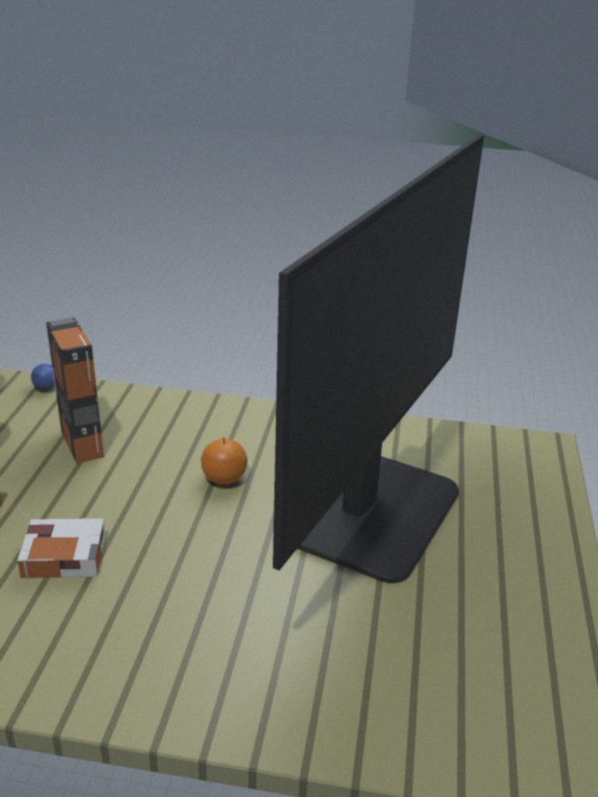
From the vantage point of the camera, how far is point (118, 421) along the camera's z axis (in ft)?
4.065

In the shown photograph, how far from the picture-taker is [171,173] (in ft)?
15.076

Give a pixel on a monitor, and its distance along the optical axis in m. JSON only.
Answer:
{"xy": [368, 373], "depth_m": 0.902}

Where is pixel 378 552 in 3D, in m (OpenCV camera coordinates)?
(0.094, 0.184, 1.000)

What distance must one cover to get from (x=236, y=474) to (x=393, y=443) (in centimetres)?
25.1

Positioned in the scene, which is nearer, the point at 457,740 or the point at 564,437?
the point at 457,740

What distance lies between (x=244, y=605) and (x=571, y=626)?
361mm

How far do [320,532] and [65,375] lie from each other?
1.247 ft

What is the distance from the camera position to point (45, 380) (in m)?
1.281

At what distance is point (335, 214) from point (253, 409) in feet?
9.819

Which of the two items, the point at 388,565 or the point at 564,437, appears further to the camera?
the point at 564,437

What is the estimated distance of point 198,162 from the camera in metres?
4.784

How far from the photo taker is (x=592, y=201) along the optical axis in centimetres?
441.8

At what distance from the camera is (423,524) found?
3.438ft

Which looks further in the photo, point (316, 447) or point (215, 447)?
point (215, 447)

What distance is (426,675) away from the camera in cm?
86.0

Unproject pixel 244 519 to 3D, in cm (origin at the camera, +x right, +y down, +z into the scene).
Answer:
(-6.8, 15.2, 106.0)

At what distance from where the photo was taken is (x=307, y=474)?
820 mm
